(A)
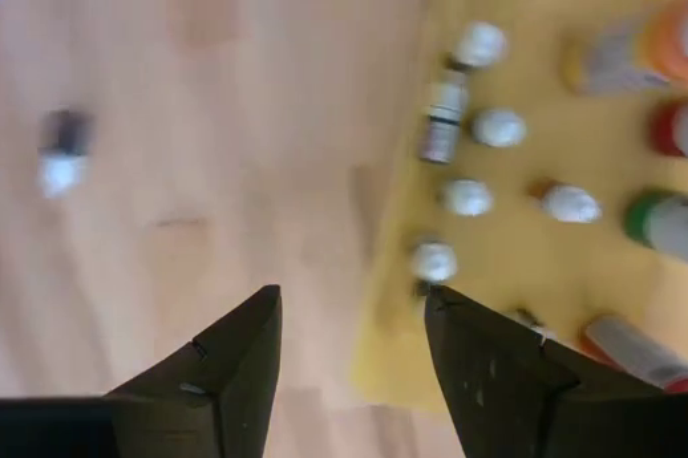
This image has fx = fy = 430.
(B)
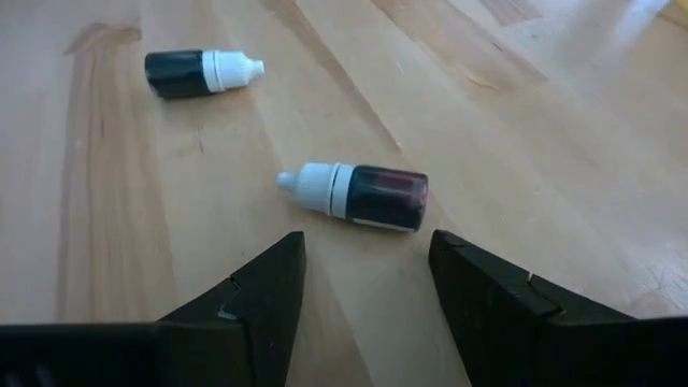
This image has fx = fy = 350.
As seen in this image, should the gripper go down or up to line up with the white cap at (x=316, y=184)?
up
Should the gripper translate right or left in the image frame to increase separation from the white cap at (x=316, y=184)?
right
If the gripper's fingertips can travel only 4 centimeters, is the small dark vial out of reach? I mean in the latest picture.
no
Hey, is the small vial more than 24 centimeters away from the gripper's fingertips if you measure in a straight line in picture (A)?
no
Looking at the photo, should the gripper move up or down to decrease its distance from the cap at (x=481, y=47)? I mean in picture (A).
up
